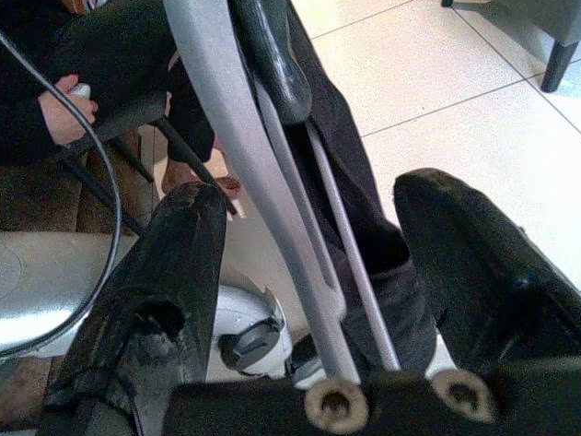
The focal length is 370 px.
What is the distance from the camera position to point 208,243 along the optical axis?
0.077 meters

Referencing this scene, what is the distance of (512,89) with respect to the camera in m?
0.963

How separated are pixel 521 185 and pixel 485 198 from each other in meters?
0.882

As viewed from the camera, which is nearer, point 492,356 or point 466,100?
point 492,356

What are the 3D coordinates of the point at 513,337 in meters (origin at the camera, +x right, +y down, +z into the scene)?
(0.039, 0.021, 0.062)

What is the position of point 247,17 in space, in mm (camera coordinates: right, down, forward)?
(-12, -54, 96)

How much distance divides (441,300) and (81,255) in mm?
272

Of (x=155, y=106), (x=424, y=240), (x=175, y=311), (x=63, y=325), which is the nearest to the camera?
(x=175, y=311)

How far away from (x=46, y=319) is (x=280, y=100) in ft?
0.783

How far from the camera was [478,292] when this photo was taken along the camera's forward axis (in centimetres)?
6.5

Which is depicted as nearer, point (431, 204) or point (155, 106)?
point (431, 204)

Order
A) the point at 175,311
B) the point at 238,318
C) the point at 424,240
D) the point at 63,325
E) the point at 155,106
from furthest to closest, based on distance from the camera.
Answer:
the point at 155,106
the point at 238,318
the point at 63,325
the point at 424,240
the point at 175,311

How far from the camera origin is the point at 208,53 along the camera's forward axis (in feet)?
0.256

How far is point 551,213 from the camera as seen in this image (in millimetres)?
755

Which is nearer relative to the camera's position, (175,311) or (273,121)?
(175,311)

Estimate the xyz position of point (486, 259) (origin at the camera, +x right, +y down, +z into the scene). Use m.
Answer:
(0.035, 0.007, 0.064)

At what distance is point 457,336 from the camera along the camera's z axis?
7.3 cm

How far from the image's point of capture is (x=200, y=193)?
85 mm

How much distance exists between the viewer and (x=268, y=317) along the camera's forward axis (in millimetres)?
434

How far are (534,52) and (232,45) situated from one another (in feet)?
4.084

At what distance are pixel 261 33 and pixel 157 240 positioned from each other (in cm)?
6.4

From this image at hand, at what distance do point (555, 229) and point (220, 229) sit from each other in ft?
2.825

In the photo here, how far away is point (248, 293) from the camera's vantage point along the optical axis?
409 millimetres
